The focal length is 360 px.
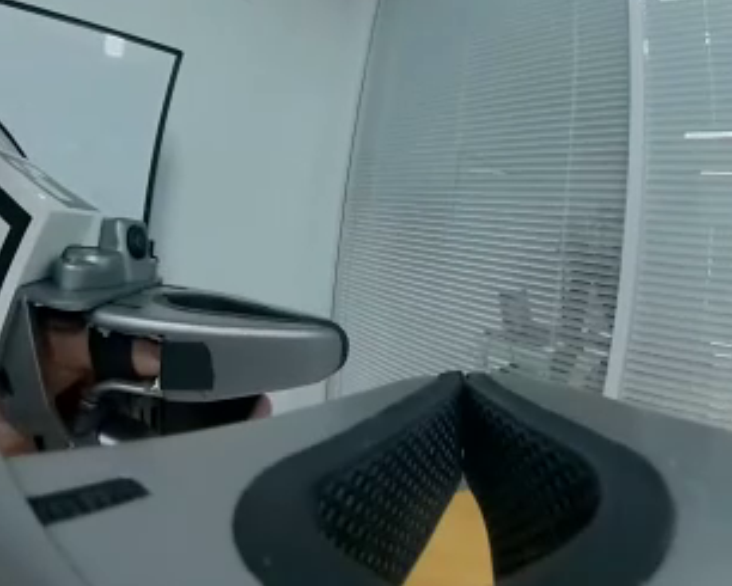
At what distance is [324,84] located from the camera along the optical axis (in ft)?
5.14

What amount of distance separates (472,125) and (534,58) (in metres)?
0.28

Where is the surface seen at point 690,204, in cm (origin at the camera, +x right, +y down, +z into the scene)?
(68.3, -14.9, 55.7)

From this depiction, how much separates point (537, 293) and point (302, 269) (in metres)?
1.08

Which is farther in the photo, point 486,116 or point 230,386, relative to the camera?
point 486,116

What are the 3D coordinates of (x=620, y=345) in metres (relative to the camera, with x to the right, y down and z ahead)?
(0.554, 0.150, 0.700)

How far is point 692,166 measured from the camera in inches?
21.18

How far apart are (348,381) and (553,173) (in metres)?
1.07

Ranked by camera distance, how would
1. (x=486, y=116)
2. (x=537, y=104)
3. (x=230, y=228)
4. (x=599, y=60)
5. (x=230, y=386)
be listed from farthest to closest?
(x=230, y=228) → (x=486, y=116) → (x=537, y=104) → (x=599, y=60) → (x=230, y=386)

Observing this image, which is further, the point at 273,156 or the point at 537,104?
the point at 273,156

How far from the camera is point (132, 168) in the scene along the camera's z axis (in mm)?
1180

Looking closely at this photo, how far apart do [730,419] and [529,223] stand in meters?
0.67

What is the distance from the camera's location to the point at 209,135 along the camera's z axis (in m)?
1.40

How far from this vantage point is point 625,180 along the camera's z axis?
657 millimetres

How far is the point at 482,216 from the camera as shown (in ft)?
3.17

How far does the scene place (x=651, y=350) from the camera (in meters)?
0.66

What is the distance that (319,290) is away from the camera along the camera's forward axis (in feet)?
5.17

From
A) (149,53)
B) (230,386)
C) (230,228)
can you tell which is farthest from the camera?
(230,228)

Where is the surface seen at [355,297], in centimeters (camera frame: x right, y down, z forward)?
(-4.1, 1.9, 140.6)

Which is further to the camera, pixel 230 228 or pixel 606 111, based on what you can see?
pixel 230 228

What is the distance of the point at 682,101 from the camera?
1.711ft

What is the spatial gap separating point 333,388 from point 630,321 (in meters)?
1.15

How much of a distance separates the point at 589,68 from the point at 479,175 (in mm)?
435
